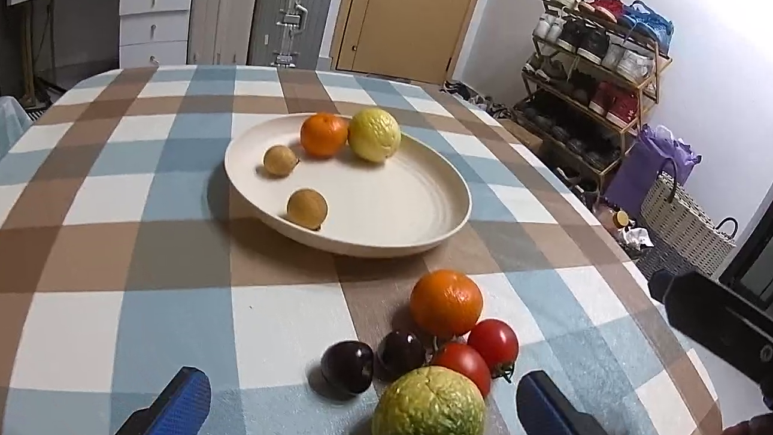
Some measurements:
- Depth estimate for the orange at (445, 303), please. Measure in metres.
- It's about 0.194 m away.
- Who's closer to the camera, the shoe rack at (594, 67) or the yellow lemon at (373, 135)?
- That's the yellow lemon.
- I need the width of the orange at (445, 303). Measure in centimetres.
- 4.2 cm or so.
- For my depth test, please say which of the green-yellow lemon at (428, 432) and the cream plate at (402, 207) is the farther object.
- The cream plate is farther.
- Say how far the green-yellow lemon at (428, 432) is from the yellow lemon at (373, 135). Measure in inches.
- Roughly 10.1 in in a straight line.
